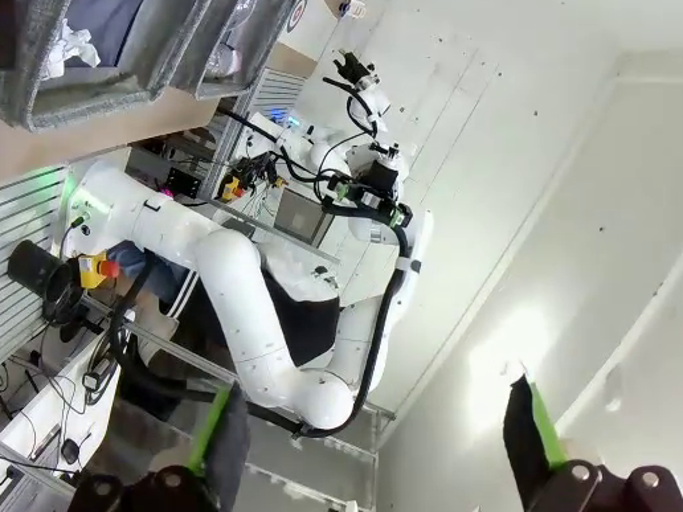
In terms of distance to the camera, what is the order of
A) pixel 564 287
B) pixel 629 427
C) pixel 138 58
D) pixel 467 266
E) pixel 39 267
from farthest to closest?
pixel 467 266
pixel 564 287
pixel 629 427
pixel 39 267
pixel 138 58

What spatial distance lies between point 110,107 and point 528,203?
345.5cm

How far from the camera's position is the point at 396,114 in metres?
3.44

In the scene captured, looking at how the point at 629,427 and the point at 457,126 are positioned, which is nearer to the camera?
the point at 629,427

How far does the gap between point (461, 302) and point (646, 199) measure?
183.9cm

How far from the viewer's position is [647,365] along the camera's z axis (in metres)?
1.74

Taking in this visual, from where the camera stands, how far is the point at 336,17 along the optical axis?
2.53 m

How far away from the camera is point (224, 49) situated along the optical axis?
2.552 ft

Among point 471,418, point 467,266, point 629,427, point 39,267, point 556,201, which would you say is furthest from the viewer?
point 467,266

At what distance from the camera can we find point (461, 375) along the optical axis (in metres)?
3.50

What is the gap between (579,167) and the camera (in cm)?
321.0

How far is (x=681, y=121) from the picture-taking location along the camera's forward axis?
2172mm

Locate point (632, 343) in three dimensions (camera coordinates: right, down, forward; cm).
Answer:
(134.0, 39.6, 191.5)

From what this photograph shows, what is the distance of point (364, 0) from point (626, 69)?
2.03 m

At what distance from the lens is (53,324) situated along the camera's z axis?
0.97m

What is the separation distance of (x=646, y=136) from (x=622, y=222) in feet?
2.03

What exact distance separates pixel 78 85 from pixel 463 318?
12.091 ft

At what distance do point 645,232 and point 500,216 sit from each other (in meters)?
1.44

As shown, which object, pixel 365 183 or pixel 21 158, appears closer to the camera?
pixel 21 158

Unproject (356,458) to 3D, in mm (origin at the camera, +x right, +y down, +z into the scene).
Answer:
(121, 1659, 3710)

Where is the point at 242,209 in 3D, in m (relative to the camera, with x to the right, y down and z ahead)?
(-0.490, -0.232, 2.356)

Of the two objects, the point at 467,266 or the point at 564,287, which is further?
the point at 467,266

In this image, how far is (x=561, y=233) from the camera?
10.029 feet
